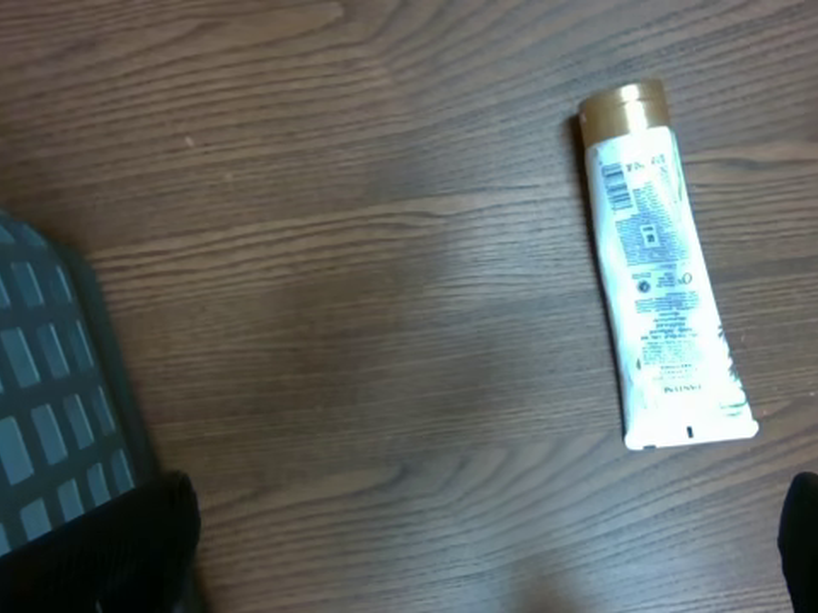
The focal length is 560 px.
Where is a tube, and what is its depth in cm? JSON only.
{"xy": [660, 273], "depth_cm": 30.5}
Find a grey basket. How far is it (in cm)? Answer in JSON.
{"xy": [17, 409], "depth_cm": 22.2}
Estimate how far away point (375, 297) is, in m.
0.341
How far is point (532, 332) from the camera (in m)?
0.345
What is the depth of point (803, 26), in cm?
33.5
